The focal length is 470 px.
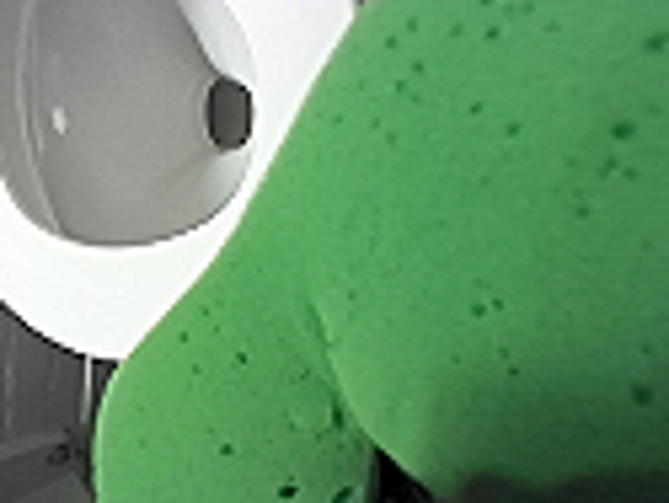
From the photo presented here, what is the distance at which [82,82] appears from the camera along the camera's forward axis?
0.48 m

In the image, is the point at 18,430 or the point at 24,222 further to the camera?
the point at 18,430

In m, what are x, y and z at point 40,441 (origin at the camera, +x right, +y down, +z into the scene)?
(-0.609, 0.394, 0.958)

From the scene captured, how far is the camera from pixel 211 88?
55.4 centimetres

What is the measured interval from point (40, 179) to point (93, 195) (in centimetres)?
5.1

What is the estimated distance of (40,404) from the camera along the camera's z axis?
3.137 ft

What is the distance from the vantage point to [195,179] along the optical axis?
54.4 cm

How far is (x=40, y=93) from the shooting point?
1.497 feet

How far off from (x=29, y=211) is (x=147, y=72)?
204mm

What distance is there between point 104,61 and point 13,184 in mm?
168

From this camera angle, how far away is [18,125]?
0.43 m

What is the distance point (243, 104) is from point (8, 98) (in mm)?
226

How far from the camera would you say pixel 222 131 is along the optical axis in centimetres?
55.9

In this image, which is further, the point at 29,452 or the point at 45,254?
the point at 29,452

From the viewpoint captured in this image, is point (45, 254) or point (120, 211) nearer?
point (45, 254)

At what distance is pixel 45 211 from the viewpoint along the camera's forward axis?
1.431 feet

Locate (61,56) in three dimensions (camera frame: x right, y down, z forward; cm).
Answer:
(-27.1, -19.4, 46.4)

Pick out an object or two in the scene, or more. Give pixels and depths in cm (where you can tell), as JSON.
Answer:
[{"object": "open toilet", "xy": [34, 286], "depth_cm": 38.5}, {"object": "sponge", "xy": [500, 243]}]
